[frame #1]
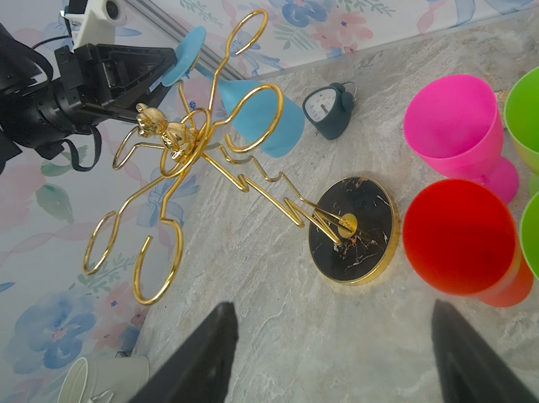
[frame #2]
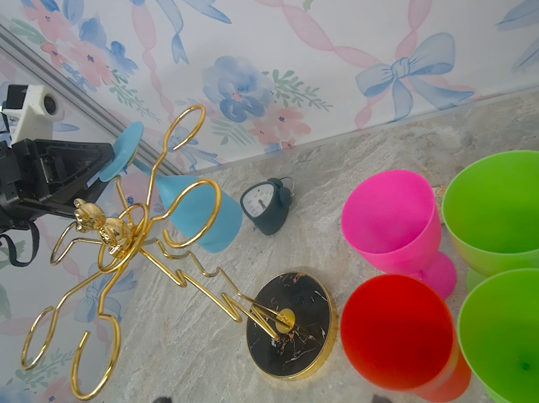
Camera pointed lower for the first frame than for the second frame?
yes
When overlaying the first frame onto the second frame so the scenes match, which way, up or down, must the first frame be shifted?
down
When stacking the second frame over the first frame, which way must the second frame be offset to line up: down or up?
up
